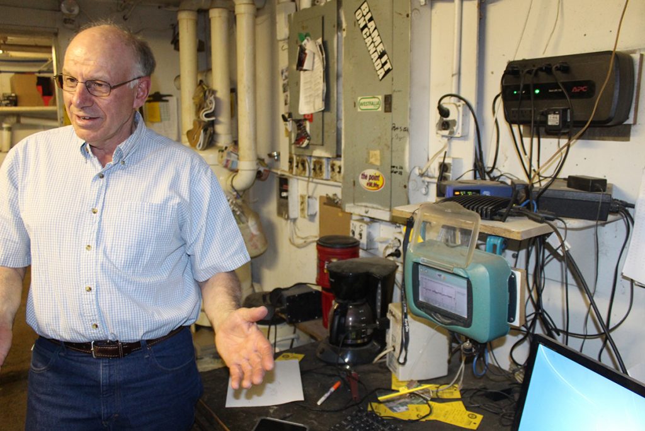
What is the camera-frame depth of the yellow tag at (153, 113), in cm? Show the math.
Edge pixels: (153, 101), (153, 123)
Actual size across the view ≈ 15.1 cm
Size in pixels = 123 − 101 = 22 px
Focal length ≈ 540 px
Depth = focal length × actual size ÷ size in pixels = 540 × 15.1 ÷ 22 = 370.6 cm
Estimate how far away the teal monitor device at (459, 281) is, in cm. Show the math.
Edge pixels: (459, 204), (459, 334)
Actual size across the view ≈ 34.0 cm
Size in pixels = 334 − 204 = 130 px
Depth = focal length × actual size ÷ size in pixels = 540 × 34.0 ÷ 130 = 141.2 cm
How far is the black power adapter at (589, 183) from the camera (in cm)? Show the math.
Edge pixels: (566, 181), (607, 186)
Actual size across the view ≈ 11.2 cm
Size in pixels = √((607 − 566)² + (186 − 181)²) = 41 px
Depth = focal length × actual size ÷ size in pixels = 540 × 11.2 ÷ 41 = 147.5 cm
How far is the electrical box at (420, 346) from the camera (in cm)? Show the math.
Edge pixels: (399, 302), (399, 380)
Actual size across the view ≈ 25.8 cm
Size in pixels = 380 − 302 = 78 px
Depth = focal length × actual size ÷ size in pixels = 540 × 25.8 ÷ 78 = 178.6 cm
